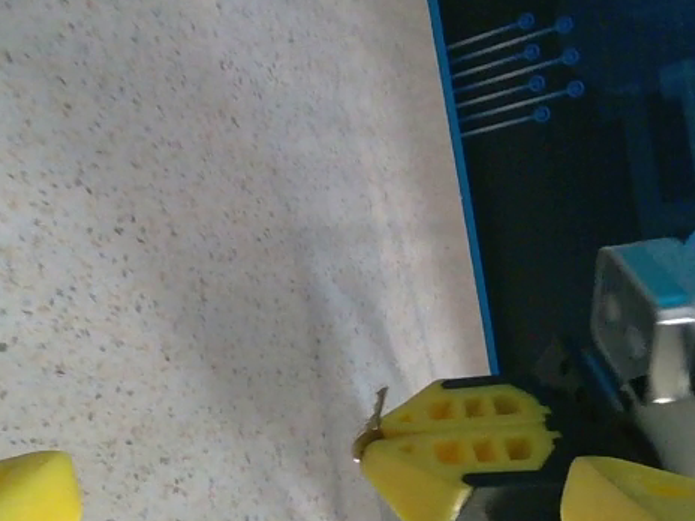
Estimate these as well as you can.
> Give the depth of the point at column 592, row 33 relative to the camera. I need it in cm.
66.0
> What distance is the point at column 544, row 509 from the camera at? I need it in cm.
19.3
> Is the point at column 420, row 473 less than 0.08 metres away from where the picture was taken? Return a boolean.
false
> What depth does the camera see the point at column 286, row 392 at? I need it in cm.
33.3
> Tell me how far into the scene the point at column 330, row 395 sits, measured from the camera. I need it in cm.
37.2
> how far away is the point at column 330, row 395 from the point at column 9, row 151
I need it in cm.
23.7
